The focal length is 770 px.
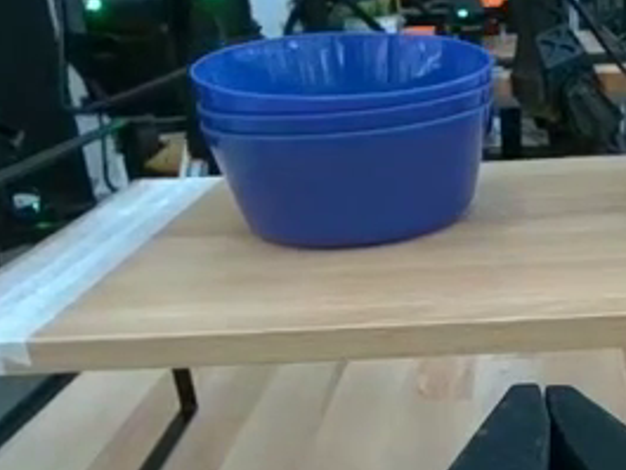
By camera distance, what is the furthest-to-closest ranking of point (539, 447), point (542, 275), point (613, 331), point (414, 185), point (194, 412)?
point (194, 412), point (414, 185), point (542, 275), point (613, 331), point (539, 447)

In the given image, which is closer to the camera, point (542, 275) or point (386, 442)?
point (542, 275)

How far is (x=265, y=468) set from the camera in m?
0.416

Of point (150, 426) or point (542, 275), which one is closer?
point (542, 275)

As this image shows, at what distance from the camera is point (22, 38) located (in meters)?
2.881

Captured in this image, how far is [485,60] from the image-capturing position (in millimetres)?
301

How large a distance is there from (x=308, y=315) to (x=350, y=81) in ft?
0.496

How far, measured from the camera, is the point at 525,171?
0.371 metres

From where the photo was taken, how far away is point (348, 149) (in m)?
0.272

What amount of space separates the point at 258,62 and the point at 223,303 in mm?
132

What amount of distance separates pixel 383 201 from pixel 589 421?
0.201 meters

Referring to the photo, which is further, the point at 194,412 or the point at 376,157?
the point at 194,412

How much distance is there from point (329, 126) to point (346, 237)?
43mm

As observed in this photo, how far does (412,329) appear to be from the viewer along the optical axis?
0.225m

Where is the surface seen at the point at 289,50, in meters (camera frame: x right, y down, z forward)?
(-0.008, -0.082, 0.360)

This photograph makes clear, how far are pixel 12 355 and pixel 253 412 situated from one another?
0.754 feet

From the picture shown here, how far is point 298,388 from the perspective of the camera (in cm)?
48.3

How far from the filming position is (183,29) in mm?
634

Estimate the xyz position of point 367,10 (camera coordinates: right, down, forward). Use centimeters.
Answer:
(13.6, -52.4, 186.1)

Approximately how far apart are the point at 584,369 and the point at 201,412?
0.234 meters

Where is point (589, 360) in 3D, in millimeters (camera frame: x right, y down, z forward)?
(171, 77, 453)

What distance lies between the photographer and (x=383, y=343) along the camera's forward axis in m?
0.228

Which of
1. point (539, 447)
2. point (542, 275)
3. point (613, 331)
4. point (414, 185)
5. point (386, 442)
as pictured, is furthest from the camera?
point (386, 442)
